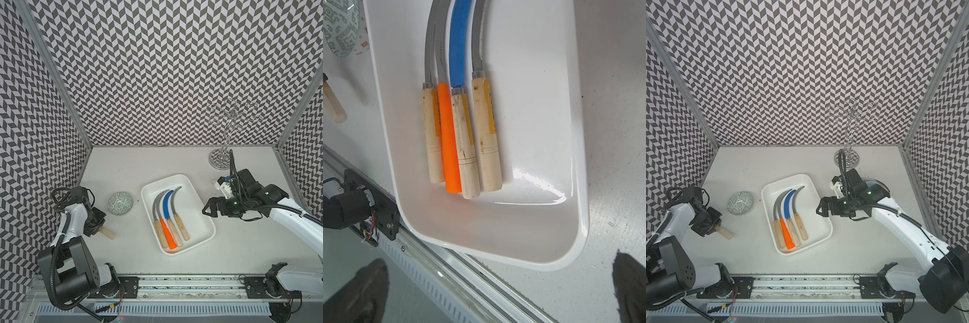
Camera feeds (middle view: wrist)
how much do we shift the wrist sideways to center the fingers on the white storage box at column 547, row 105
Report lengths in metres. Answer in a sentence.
The lateral move that lines the hand up with the white storage box at column 547, row 105 is 0.064 metres to the right.
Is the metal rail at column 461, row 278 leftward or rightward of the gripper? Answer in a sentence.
Aligning the TCP with the metal rail at column 461, row 278 requires a shift to the left.
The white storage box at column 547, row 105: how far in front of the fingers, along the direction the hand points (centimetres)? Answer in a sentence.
Looking down the gripper's axis, the fingertips are behind the white storage box at column 547, row 105 by 16.1 centimetres.
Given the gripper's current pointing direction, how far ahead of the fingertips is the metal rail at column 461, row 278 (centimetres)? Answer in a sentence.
To be level with the metal rail at column 461, row 278, the gripper must still advance 15.3 centimetres.
